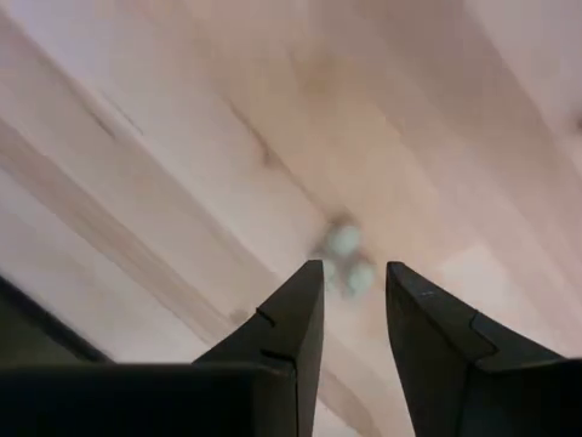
- From where this photo was taken, how far away is the point at column 448, row 170 in centimeters?
= 15.0
- From where this photo was taken, how far away is the point at column 566, row 215 in centimeters?
= 14.5
- From where this photo was taken, how far away is the point at column 84, row 197 in centimeters?
= 21.0
- From where this photo was taken, how far away is the point at column 243, row 151 in centimeters?
= 17.2
- From where this photo was taken, how far away is the point at column 342, row 231 in centimeters?
= 17.6
- From where this photo was taken, how far away is the point at column 274, row 185 in centimeters?
= 17.5
